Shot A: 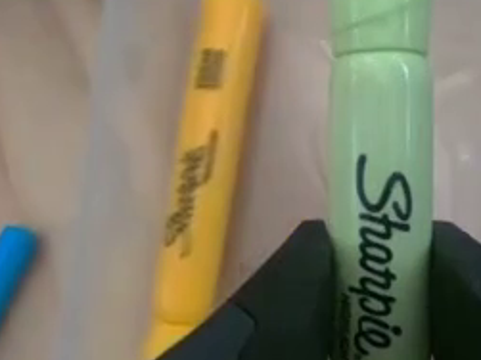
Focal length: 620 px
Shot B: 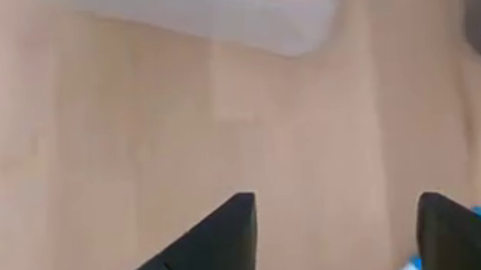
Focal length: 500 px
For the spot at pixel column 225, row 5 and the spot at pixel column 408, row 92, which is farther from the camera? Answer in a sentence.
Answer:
Between the spot at pixel column 225, row 5 and the spot at pixel column 408, row 92, the greater distance from the camera belongs to the spot at pixel column 408, row 92.
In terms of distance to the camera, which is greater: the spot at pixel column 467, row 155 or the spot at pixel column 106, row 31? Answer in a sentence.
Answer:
Given the spot at pixel column 467, row 155 and the spot at pixel column 106, row 31, the farther one from the lens is the spot at pixel column 106, row 31.
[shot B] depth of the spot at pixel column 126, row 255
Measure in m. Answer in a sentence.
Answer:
As far as I can tell, the spot at pixel column 126, row 255 is 0.284 m from the camera.
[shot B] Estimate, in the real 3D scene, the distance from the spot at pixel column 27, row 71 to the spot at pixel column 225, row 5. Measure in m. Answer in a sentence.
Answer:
A straight line from the spot at pixel column 27, row 71 to the spot at pixel column 225, row 5 would be 0.147 m long.
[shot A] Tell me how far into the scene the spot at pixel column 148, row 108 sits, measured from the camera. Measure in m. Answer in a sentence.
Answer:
The z-distance from the camera to the spot at pixel column 148, row 108 is 0.197 m.
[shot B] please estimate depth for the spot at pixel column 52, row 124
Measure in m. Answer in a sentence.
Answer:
The distance between the lens and the spot at pixel column 52, row 124 is 0.307 m.
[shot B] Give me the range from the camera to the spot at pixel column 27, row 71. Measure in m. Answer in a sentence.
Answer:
The range from the camera to the spot at pixel column 27, row 71 is 0.317 m.
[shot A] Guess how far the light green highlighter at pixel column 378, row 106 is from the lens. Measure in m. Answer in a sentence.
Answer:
The light green highlighter at pixel column 378, row 106 appears at a camera distance of 0.092 m.
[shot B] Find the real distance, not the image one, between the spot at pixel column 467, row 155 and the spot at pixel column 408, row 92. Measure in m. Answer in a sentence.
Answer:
Measured point to point, the spot at pixel column 467, row 155 and the spot at pixel column 408, row 92 are 0.048 m apart.
